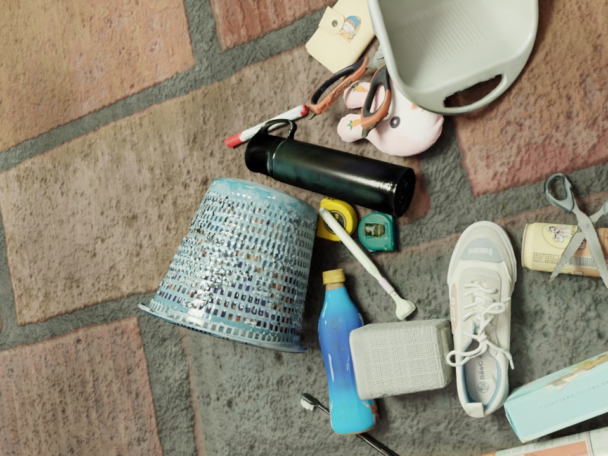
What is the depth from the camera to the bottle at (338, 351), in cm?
79.7
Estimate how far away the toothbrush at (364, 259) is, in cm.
79.5
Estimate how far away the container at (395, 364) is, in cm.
75.3
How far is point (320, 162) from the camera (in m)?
0.77
